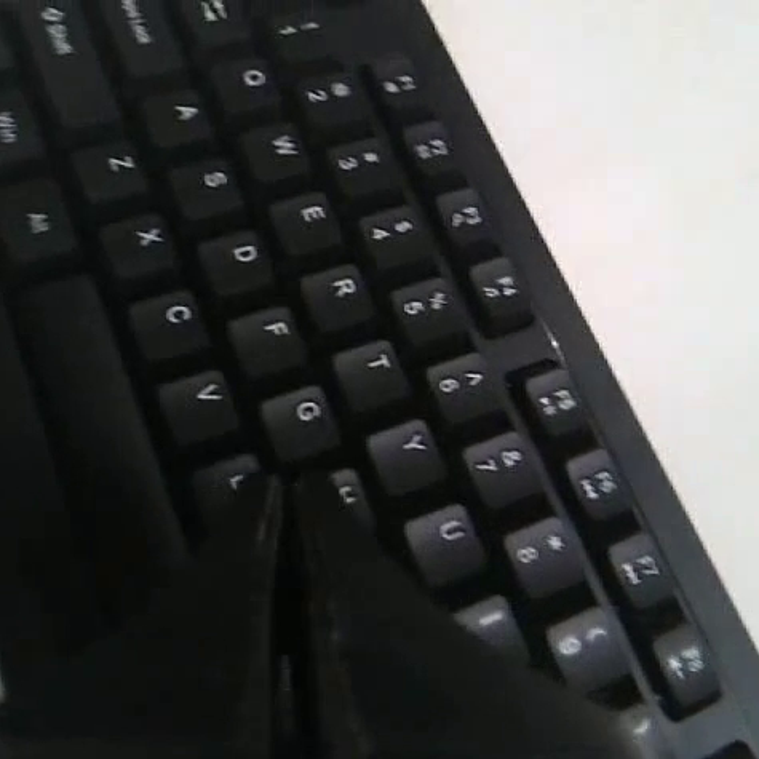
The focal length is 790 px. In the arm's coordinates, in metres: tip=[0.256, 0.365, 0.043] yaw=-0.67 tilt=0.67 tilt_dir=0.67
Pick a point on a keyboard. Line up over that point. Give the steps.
Keyboard: at (219, 243)
Where the gripper would land: (244, 575)
Error right in the image ≈ -0.007 m
Error up in the image ≈ 0.071 m
Image right, in the arm's axes = (cos(yaw), sin(yaw)) = (cos(-0.67), sin(-0.67)) = (0.784, -0.621)
Image up, in the arm's axes = (-sin(yaw), cos(yaw)) = (0.621, 0.784)
Move = error right · image right + error up · image up = -0.007 · (0.784, -0.621) + 0.071 · (0.621, 0.784) = (0.039, 0.060) m
Goal = tip + move = (0.256, 0.365) + (0.039, 0.060) = (0.295, 0.425) m
Length of the move = √(0.039² + 0.060²) = 0.072 m
Lined up already (within 0.02 m)? 0.072 ≥ 0.02, so no
